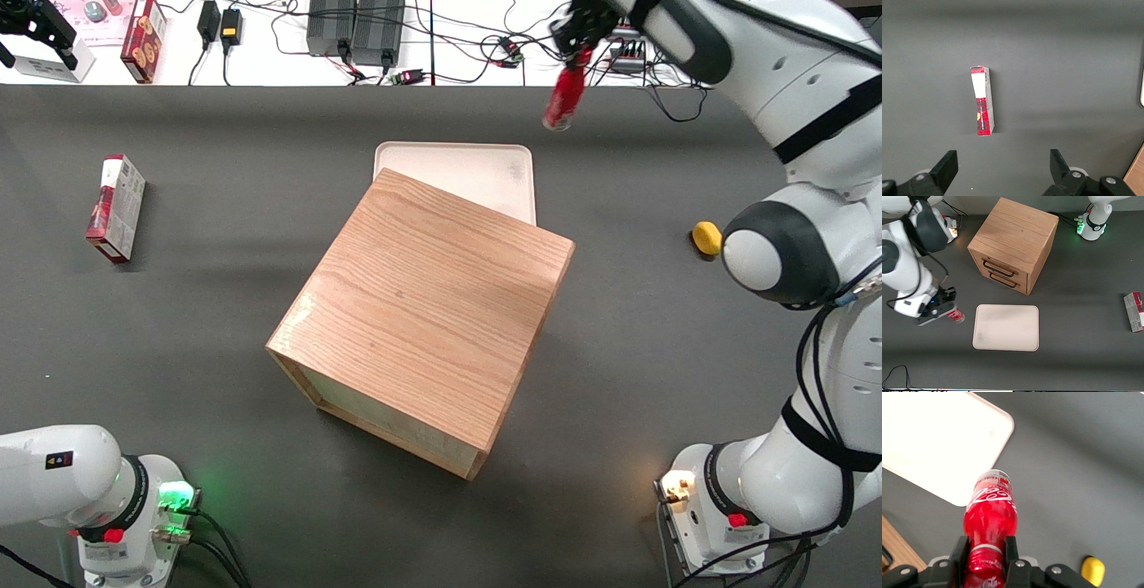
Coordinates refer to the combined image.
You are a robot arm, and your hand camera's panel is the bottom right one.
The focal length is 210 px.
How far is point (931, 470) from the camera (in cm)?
53.5
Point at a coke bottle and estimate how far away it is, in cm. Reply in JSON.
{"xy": [990, 511], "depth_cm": 17.0}
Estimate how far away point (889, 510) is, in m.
0.549
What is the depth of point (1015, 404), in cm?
51.8
